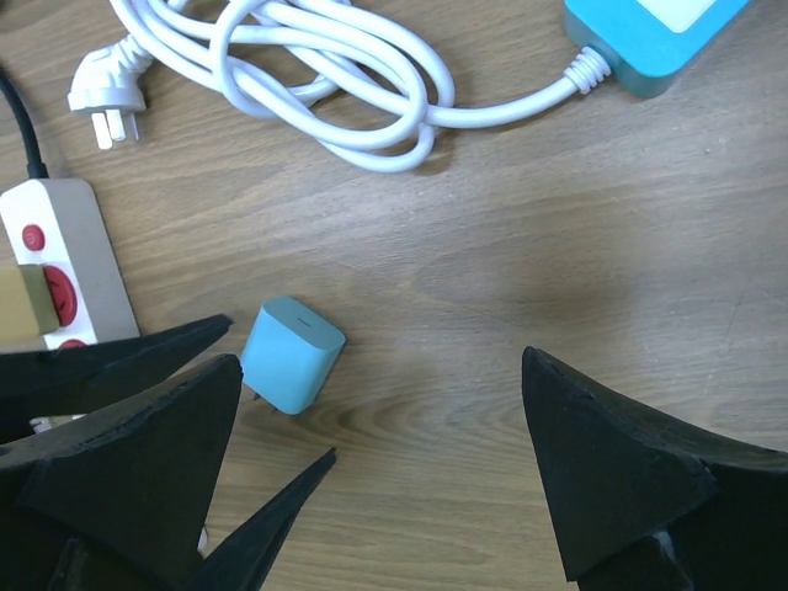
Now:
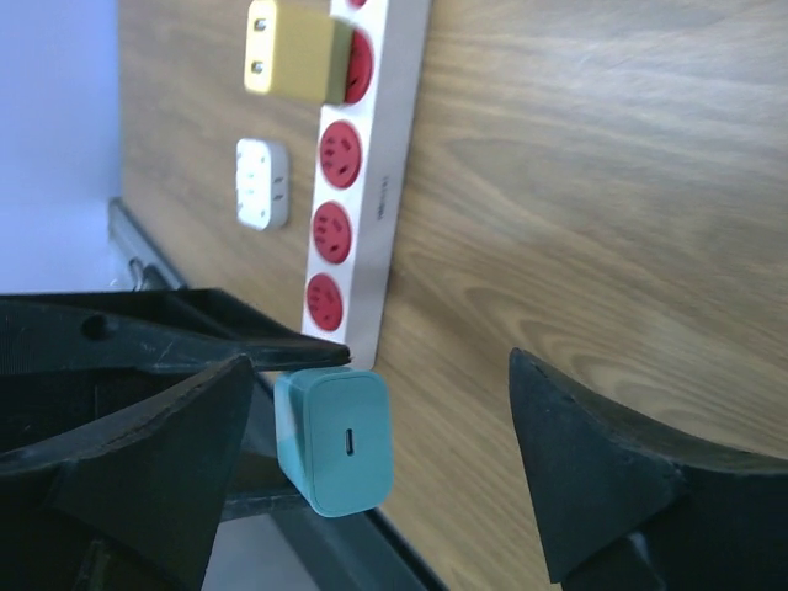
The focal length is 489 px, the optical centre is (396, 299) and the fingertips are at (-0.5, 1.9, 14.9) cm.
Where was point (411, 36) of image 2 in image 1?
[98, 251]
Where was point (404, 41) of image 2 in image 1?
[92, 257]
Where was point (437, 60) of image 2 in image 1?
[130, 261]
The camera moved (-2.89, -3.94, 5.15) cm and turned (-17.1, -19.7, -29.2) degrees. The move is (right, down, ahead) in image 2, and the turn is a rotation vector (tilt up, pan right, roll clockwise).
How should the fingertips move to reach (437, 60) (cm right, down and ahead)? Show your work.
In image 1: (130, 261)
Lens distortion: too large to triangulate
Depth by eye ≈ 24.4 cm
Right of the camera = (x - centre x) · depth / focal length = (437 - 396) · 24.4 / 489 = 2.0 cm
Down from the camera = (y - centre y) · depth / focal length = (60 - 299) · 24.4 / 489 = -11.9 cm
From the fingertips = (right, down, depth) - fingertips = (2.0, -11.9, 24.4) - (-0.5, 1.9, 14.9) = (2.5, -13.8, 9.5) cm
Between the fingers? no
